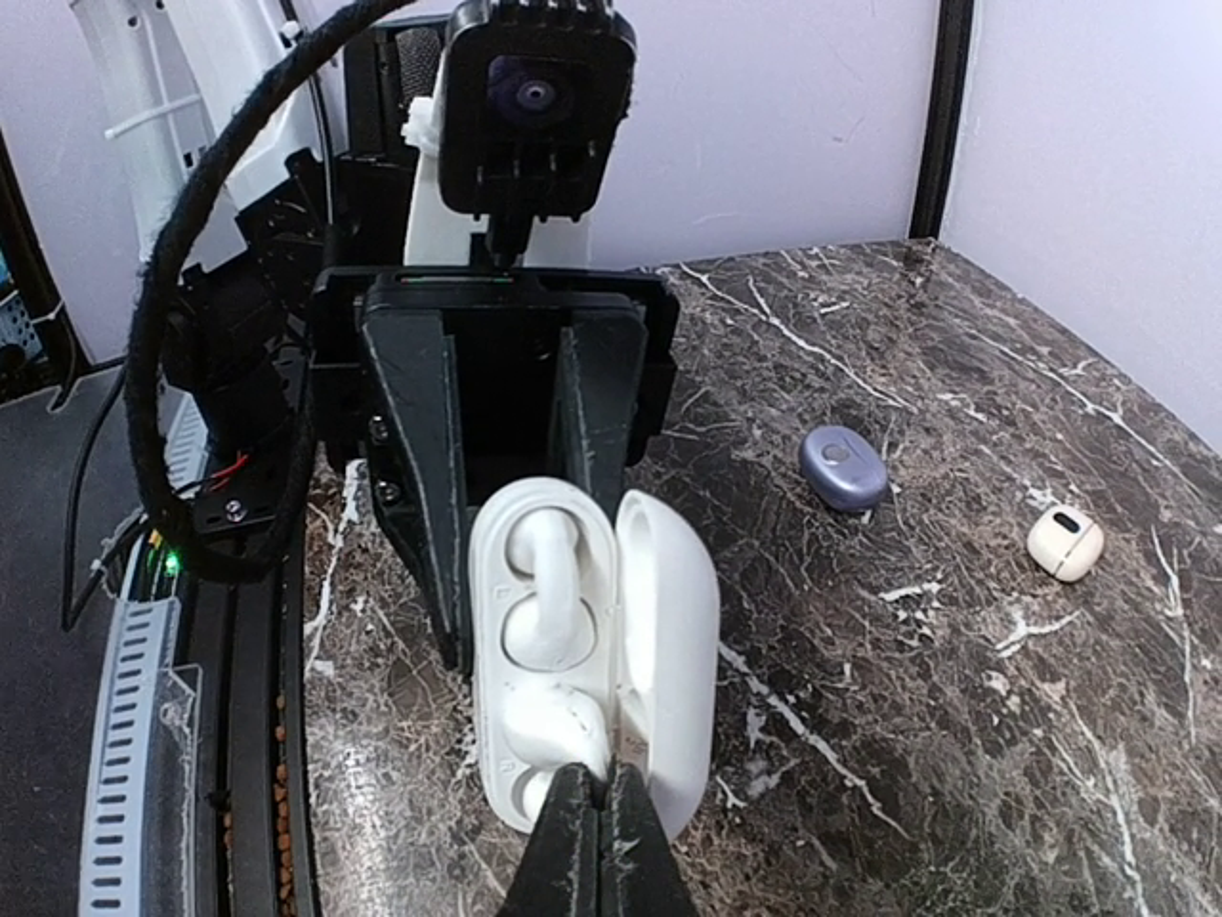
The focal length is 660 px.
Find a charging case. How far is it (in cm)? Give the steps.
Position in the image: (631, 688)
Edge pixels: (476, 652), (716, 662)
Span in the image = √((716 - 476)² + (662 - 652)²) = 240 px
Real span ≈ 3.9 cm
Depth = focal length × real span / span in the image = 660 × 3.9 / 240 = 10.7 cm
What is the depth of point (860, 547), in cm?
34.7
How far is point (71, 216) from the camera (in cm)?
45.3
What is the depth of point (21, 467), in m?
0.424
